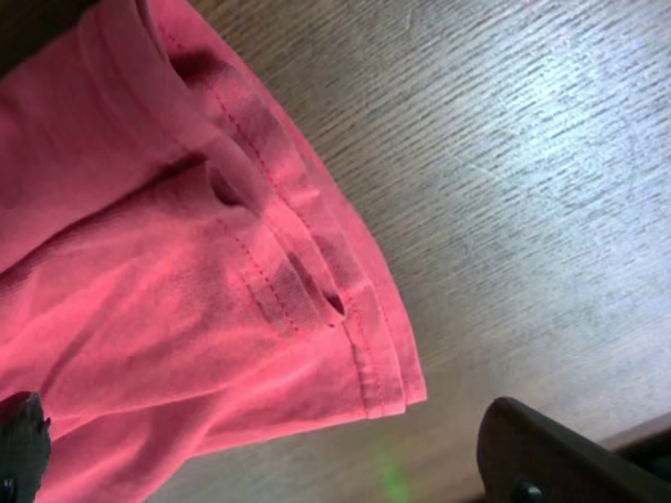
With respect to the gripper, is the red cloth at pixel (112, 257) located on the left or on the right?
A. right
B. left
B
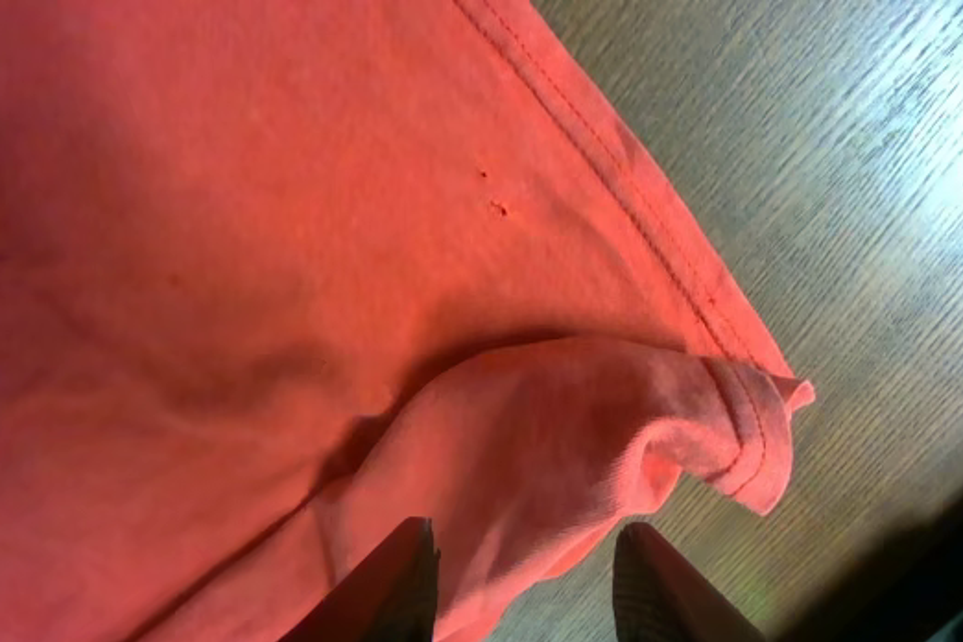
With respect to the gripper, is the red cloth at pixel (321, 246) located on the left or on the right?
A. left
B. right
A
